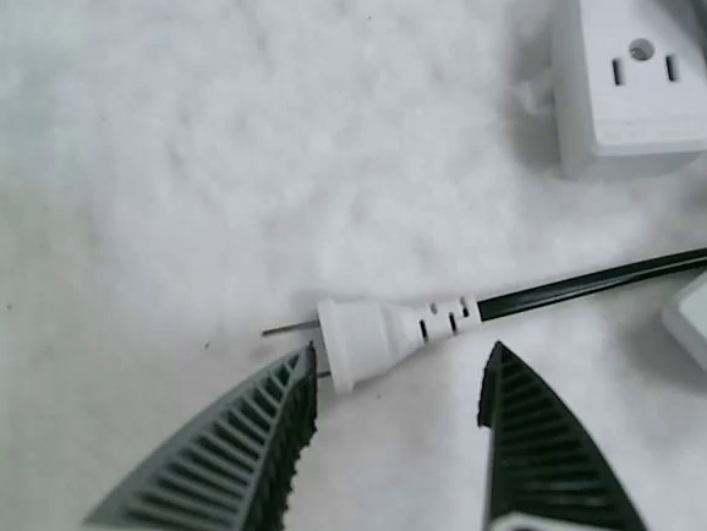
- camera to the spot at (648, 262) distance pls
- roughly 124 mm
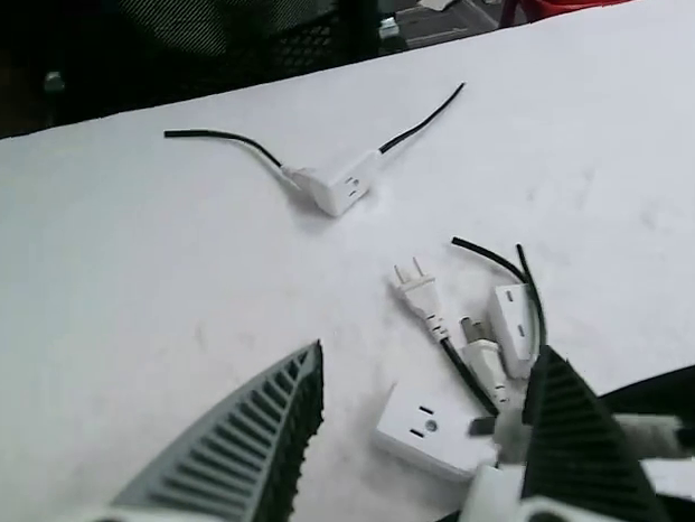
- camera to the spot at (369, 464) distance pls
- roughly 226 mm
